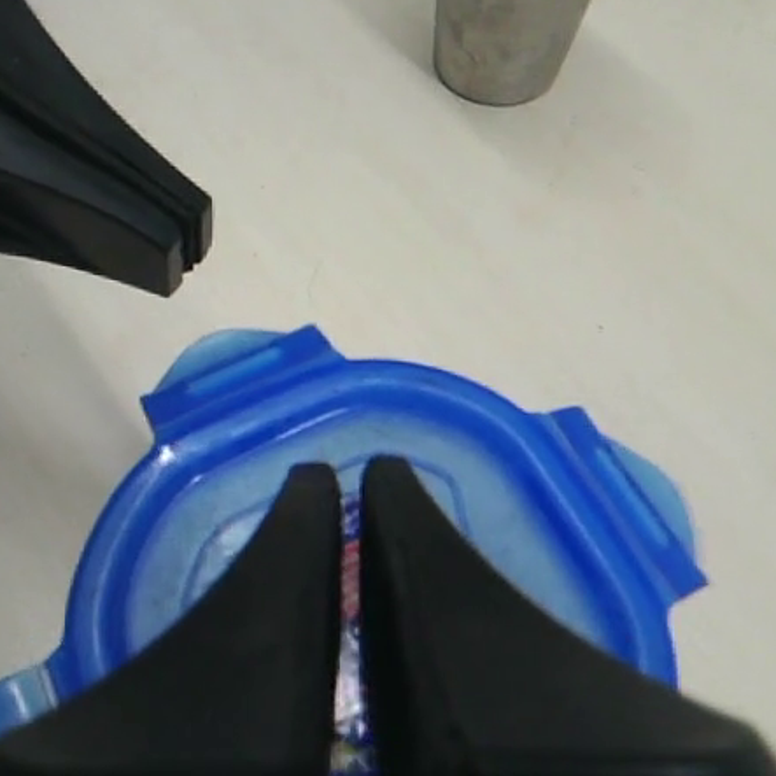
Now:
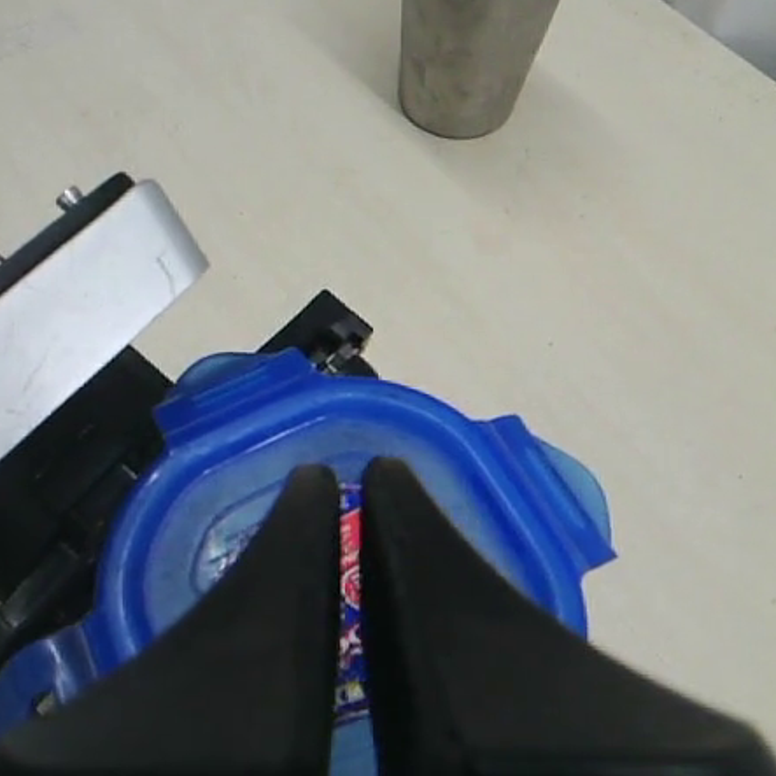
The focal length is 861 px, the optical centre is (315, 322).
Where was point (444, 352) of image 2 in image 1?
[482, 337]
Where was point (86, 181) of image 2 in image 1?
hidden
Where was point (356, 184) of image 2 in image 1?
[387, 155]
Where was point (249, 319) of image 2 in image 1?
[269, 301]
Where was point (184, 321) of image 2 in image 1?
[200, 302]
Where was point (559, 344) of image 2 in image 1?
[610, 327]
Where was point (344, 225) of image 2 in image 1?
[373, 198]
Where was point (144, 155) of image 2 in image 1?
[159, 124]
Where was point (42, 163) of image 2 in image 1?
hidden
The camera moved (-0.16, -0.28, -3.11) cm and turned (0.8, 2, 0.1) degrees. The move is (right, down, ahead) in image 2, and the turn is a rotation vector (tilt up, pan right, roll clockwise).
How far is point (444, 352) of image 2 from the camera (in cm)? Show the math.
In image 1: (482, 337)
Lens distortion: small
Without the rotation = (482, 337) rotated by (-0.8, -2, -0.1) degrees = (451, 349)
Disparity in x = 451 - 444 = 7 px, too small to triangulate
Depth by eye ~ 39.5 cm
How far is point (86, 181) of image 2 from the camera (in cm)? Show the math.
In image 1: hidden, so can't triangulate
Depth by eye ~ 43.2 cm
